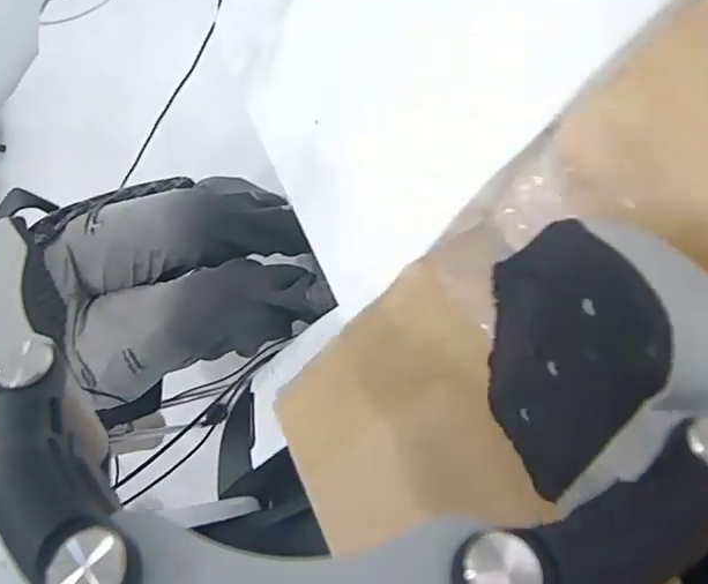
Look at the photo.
What is the depth value of point (682, 436)? -> 7.0 centimetres
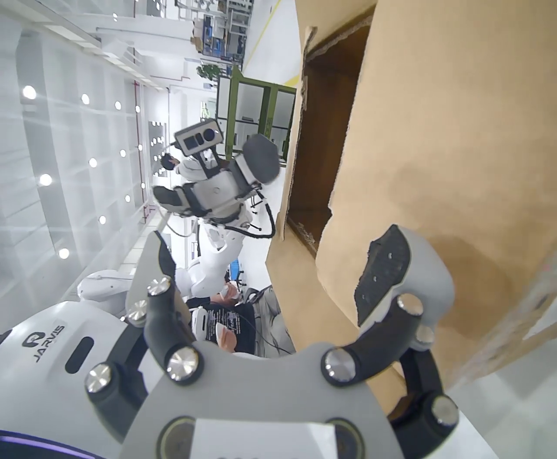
What is the depth value of point (76, 209)? -> 549.7 centimetres
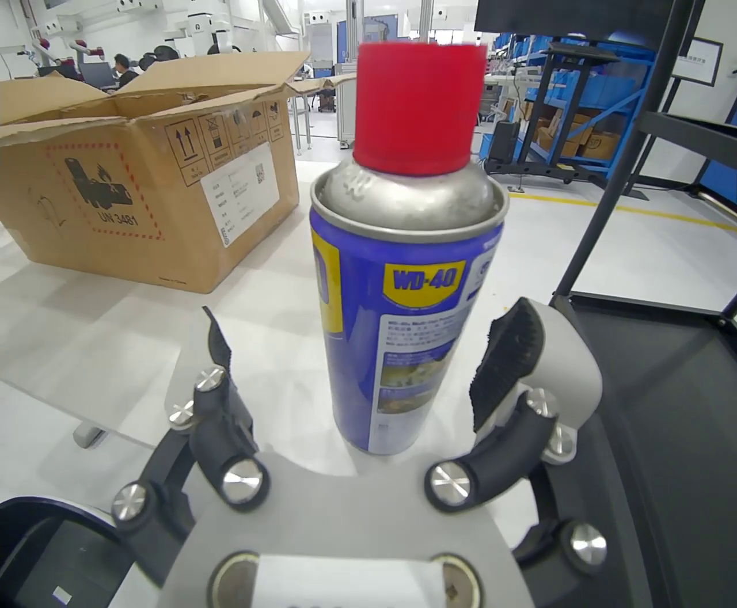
What is the depth value of the box at (144, 190)? -> 21.5 centimetres
